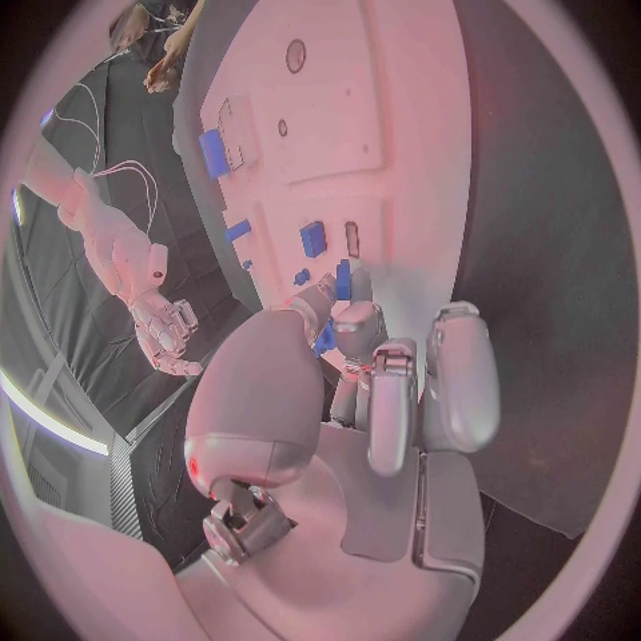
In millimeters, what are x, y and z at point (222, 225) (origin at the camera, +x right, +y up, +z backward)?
(-251, 189, -382)

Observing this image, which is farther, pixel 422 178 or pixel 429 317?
pixel 429 317

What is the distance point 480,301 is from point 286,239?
0.200 meters

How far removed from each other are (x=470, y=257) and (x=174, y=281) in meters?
1.199

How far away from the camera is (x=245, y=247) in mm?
297

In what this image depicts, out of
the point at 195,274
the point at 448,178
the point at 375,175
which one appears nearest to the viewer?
the point at 448,178

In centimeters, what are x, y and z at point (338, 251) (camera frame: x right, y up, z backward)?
(1.2, 4.8, -15.2)

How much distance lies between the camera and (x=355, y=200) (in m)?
0.114

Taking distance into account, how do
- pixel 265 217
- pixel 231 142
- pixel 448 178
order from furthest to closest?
pixel 265 217 → pixel 231 142 → pixel 448 178

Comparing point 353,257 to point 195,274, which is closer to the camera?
point 353,257

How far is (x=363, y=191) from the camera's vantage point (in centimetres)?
11.2

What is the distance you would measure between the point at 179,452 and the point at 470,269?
1251 mm

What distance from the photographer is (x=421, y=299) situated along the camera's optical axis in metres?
0.124

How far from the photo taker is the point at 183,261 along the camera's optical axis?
82.7 centimetres

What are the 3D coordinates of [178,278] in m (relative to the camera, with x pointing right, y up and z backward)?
(-0.835, 0.196, -0.833)

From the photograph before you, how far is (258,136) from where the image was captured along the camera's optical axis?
0.146 meters

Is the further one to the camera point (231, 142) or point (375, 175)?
point (231, 142)

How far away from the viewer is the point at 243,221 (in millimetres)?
231

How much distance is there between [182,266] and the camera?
0.831 metres

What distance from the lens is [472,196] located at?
6.7cm

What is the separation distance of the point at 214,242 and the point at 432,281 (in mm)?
657

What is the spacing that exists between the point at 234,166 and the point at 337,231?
0.506 ft

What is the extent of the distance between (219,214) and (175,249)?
69.7 cm
